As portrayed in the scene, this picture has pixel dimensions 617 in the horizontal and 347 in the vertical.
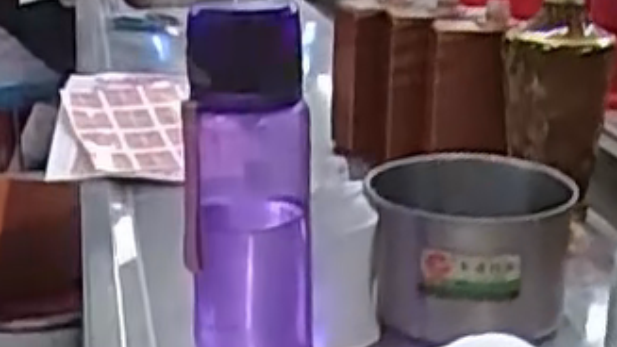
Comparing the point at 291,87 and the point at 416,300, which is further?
the point at 416,300

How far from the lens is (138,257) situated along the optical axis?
1.16m

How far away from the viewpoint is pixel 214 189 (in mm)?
695

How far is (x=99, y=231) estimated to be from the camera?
1.07m

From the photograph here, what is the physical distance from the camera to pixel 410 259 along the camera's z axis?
2.419 ft

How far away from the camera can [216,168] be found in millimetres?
678

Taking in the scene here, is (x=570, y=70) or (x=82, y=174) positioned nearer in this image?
(x=570, y=70)

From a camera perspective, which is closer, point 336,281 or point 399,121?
point 336,281

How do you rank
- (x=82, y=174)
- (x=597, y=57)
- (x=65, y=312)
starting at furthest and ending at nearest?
1. (x=65, y=312)
2. (x=82, y=174)
3. (x=597, y=57)

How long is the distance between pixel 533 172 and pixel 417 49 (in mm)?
311

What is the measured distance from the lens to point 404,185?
2.670 feet

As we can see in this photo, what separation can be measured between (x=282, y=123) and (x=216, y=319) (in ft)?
0.44

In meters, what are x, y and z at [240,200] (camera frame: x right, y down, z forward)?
(-0.041, 0.017, 0.702)

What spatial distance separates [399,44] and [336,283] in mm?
376

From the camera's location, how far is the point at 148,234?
113.0 centimetres

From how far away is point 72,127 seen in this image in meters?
1.16

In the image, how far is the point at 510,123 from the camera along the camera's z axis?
3.350ft

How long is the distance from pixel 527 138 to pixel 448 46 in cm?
12.2

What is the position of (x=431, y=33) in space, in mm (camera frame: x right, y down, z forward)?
(113, -130, 1064)

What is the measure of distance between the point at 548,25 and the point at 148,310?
1.709 ft

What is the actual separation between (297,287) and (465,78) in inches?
17.53

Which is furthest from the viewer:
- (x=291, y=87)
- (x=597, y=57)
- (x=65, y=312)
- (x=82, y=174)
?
(x=65, y=312)

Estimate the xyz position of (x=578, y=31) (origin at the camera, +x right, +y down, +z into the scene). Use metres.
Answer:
(0.218, -0.115, 0.929)
